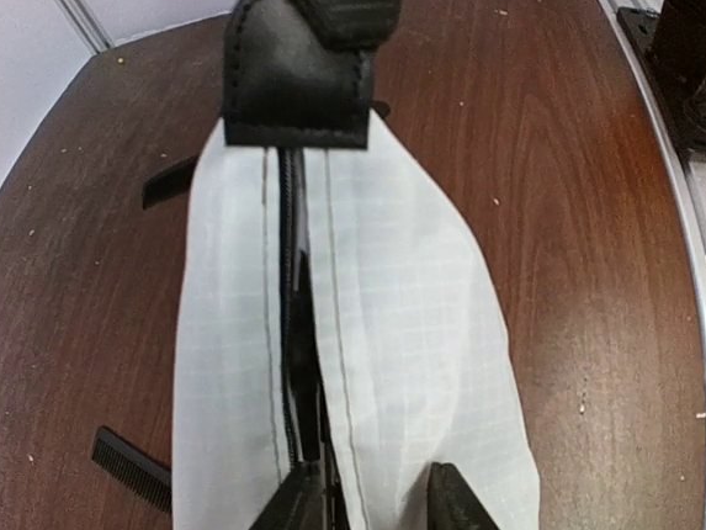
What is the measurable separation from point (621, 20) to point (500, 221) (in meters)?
0.27

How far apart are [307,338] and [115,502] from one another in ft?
0.70

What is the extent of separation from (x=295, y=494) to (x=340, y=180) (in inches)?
2.56

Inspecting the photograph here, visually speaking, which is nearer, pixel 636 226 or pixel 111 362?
pixel 636 226

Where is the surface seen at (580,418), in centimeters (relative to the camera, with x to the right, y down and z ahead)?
(10.6, 7.2, 16.5)

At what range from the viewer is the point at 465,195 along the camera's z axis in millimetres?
237

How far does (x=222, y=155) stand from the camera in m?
0.08

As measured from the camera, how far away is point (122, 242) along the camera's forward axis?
28.7cm

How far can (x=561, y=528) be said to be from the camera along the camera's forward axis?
0.473 ft

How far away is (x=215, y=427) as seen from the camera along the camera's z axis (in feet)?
0.28

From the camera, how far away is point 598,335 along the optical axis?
0.594 feet

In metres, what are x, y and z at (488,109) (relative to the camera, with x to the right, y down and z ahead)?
(0.094, -0.110, 0.267)

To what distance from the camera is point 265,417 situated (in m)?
0.08

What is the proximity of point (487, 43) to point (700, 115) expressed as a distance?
18.2 cm

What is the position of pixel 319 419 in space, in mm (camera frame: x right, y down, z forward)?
(-8, 34, 88)

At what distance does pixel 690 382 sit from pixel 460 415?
160 millimetres

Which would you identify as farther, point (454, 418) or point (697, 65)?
point (697, 65)

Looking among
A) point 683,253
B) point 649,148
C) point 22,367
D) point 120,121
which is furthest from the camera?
point 120,121

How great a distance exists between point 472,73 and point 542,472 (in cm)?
27.6

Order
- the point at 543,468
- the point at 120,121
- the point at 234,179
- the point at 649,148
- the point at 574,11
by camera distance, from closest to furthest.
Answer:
the point at 234,179, the point at 543,468, the point at 649,148, the point at 574,11, the point at 120,121

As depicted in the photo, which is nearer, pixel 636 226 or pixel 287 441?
pixel 287 441

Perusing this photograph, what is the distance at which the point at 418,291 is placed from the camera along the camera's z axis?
8.5 cm

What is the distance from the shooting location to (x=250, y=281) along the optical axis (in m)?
0.08
